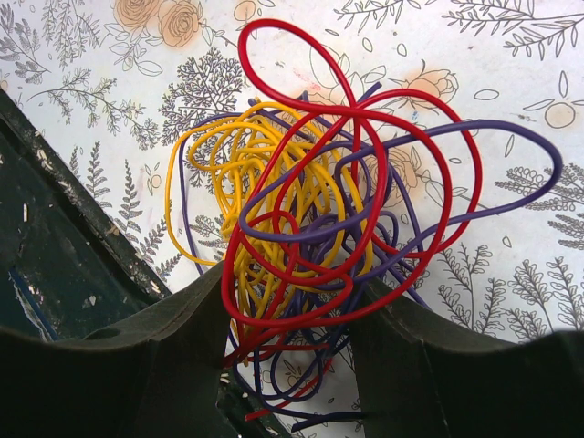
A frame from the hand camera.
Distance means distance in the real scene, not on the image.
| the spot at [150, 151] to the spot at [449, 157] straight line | 15.7 centimetres |
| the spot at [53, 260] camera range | 23.6 centimetres |
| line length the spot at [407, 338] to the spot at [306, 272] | 5.3 centimetres |
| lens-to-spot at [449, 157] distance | 14.1 centimetres |
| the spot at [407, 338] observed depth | 7.0 centimetres |
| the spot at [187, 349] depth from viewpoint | 8.3 centimetres |
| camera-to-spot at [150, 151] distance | 20.3 centimetres |
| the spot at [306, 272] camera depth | 11.9 centimetres |
